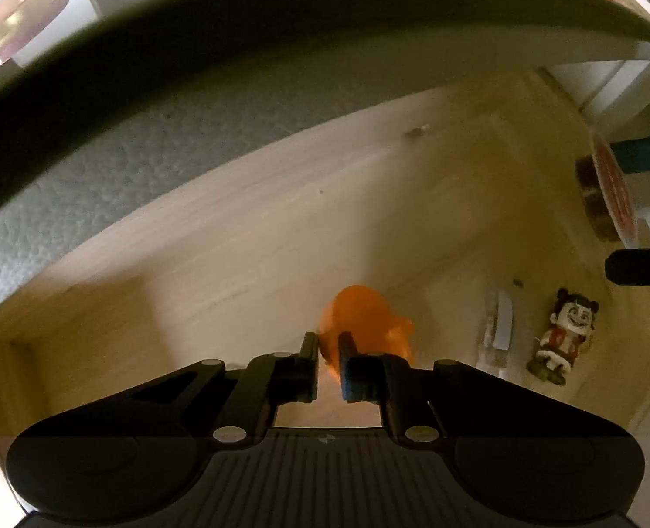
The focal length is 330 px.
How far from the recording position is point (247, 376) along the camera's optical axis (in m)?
0.084

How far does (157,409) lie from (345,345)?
0.232 feet

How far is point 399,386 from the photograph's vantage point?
0.079 meters

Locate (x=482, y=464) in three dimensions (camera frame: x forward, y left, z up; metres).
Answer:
(0.046, -0.029, -0.037)

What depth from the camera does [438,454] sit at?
0.051m

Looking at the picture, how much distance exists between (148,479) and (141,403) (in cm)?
2.5

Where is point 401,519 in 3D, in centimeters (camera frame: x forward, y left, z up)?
(3.7, -1.2, -4.0)

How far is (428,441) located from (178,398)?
0.188ft

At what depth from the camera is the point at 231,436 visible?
0.057 meters

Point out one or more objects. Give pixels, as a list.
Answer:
- small cartoon figurine (561, 335)
- pale flat packet (498, 326)

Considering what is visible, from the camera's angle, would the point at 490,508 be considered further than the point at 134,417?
No

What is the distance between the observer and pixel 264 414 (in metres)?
0.070

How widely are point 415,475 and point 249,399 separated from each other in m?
0.043

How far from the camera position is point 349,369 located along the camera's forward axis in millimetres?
99

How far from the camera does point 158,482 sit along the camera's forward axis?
41 millimetres

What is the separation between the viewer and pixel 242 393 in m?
0.074
